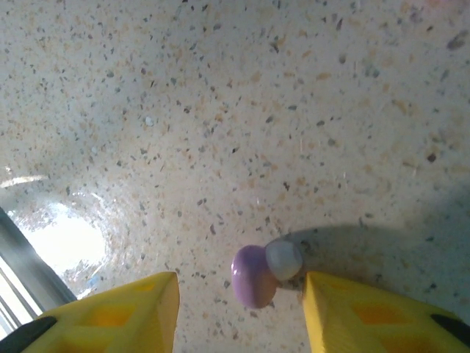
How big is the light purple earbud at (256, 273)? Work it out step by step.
Real size ≈ 2.6 cm
Edges: (236, 296), (287, 241)
Apparent size = √((287 - 236)² + (296 - 241)²) = 75 px
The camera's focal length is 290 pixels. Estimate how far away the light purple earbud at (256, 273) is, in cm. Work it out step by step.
Distance = focal length × real size / apparent size = 290 × 2.6 / 75 = 10.1 cm
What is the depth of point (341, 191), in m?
0.09
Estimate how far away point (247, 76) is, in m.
0.10
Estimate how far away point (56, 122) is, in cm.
15.3
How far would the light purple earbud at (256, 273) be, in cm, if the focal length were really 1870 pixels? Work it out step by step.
Distance = focal length × real size / apparent size = 1870 × 2.6 / 75 = 64.8 cm
